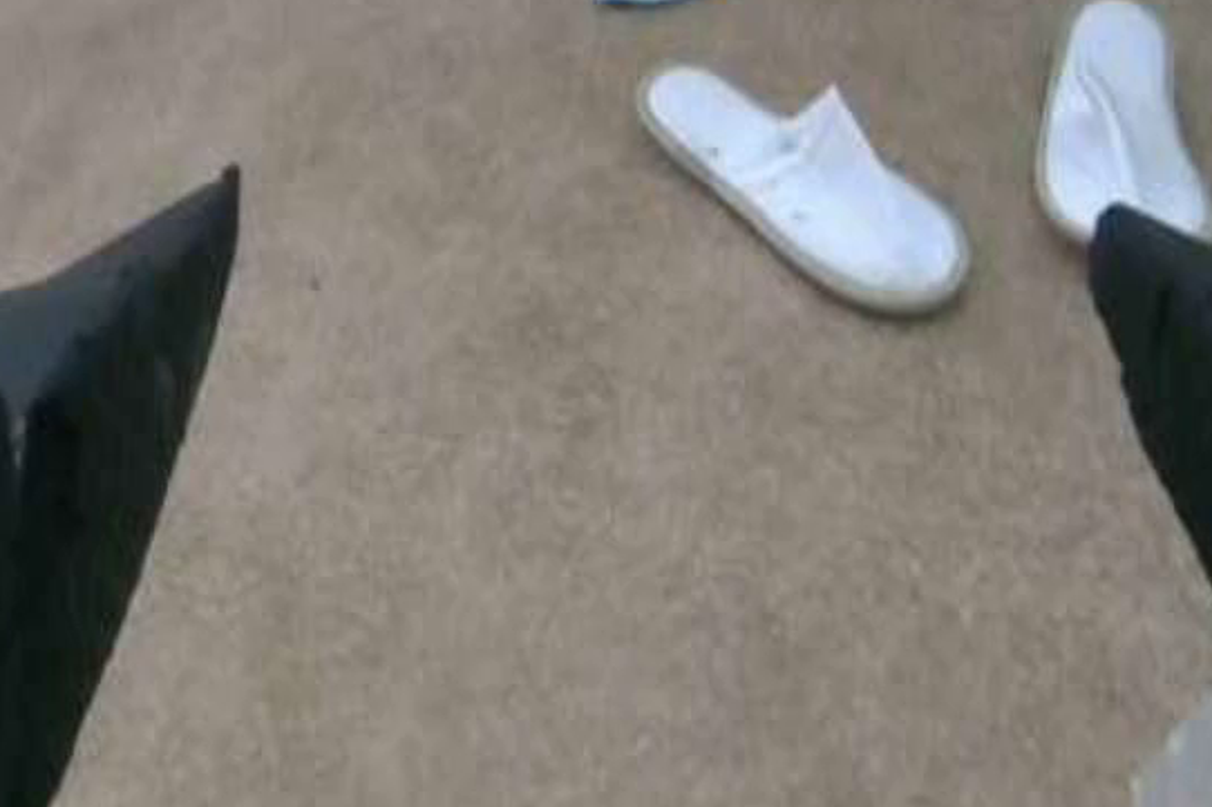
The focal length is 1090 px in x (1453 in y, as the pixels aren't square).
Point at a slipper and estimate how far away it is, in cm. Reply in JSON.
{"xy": [803, 177], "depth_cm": 72.3}
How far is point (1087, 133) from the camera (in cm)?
73.9
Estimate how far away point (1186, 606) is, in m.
0.533
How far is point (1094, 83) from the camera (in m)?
0.774
